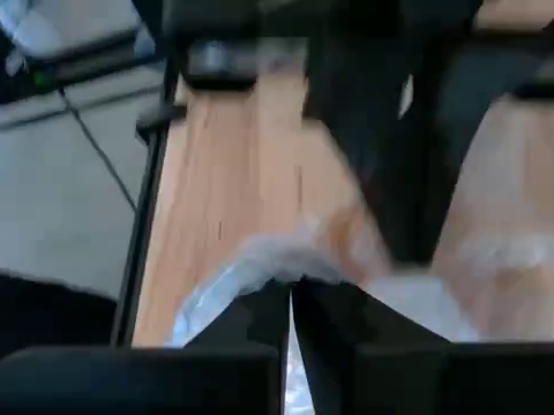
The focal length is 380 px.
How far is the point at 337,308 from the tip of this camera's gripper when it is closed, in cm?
3.9

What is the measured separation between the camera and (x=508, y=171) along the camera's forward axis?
0.906 feet

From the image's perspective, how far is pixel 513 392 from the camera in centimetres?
3.7

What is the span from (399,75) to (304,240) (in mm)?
165

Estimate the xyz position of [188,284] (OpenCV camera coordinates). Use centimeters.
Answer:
(-7.0, 6.0, 29.0)

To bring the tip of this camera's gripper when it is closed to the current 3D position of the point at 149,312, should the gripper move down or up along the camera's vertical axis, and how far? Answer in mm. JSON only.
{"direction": "down", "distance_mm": 63}

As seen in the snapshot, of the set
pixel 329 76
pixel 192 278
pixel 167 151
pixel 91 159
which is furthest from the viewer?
pixel 91 159

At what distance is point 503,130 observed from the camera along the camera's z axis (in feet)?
0.973

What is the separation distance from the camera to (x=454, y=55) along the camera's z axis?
139 mm

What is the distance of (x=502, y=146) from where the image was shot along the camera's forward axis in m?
0.288

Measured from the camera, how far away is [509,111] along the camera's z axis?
1.002ft

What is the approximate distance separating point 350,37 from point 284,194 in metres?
0.185

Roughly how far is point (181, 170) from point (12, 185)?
5.909 ft

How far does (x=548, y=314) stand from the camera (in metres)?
0.221

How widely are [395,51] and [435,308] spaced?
0.526ft

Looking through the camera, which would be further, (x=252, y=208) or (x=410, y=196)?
(x=252, y=208)

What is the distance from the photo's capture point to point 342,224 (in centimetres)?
28.5

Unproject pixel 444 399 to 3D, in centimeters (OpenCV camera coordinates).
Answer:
(1.6, 1.9, 3.7)

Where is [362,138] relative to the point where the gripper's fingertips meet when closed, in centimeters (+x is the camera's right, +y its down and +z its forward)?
(2.8, -4.4, 3.1)

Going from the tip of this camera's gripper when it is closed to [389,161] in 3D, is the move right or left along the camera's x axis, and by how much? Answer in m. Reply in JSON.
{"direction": "right", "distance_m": 0.038}

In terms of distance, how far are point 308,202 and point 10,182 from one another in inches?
76.40

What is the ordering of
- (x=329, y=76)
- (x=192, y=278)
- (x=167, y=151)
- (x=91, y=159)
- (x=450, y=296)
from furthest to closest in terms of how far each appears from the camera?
(x=91, y=159) → (x=167, y=151) → (x=192, y=278) → (x=450, y=296) → (x=329, y=76)

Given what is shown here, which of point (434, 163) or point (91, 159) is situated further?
point (91, 159)

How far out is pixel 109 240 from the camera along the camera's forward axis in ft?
4.484

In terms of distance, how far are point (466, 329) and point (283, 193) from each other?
16.3 cm

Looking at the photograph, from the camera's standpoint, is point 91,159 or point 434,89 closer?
point 434,89

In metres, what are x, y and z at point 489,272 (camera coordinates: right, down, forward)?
(0.133, 0.041, 0.241)
